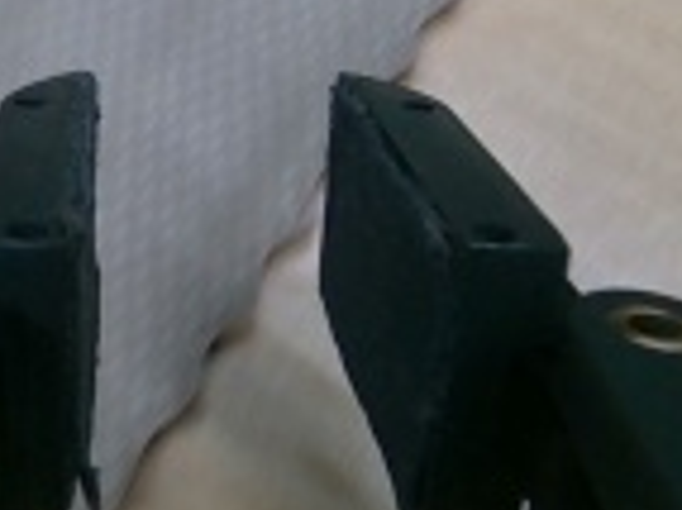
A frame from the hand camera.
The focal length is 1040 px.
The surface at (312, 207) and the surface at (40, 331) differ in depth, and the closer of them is the surface at (40, 331).
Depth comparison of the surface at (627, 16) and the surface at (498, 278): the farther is the surface at (627, 16).
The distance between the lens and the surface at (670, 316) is 79 mm.
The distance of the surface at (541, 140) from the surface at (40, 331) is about 89 mm.
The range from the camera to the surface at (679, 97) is 149 mm.
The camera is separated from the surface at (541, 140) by 145 mm.
